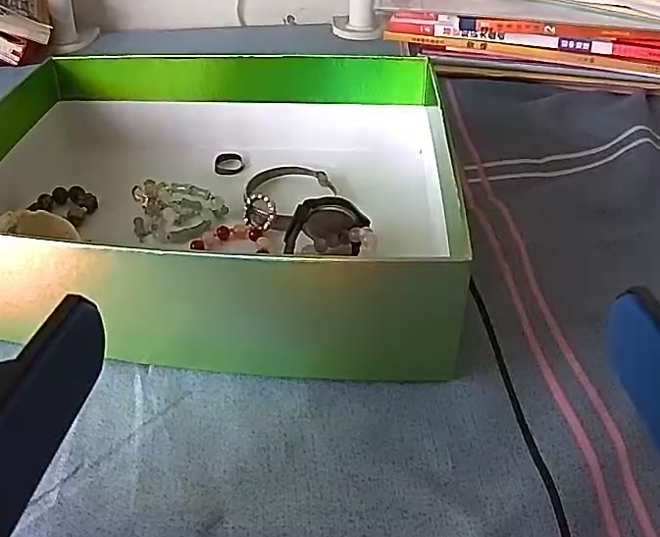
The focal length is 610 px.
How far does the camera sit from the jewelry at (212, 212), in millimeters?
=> I'd say 358mm.
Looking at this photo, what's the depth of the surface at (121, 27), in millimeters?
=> It's 674mm away.
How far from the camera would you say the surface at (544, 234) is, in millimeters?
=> The camera is 341mm from the surface at (544, 234).
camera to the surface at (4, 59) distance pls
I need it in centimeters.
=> Maybe 54.0cm.
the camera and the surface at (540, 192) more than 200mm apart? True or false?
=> True.
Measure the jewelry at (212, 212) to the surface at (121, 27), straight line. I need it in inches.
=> Just about 17.7in.
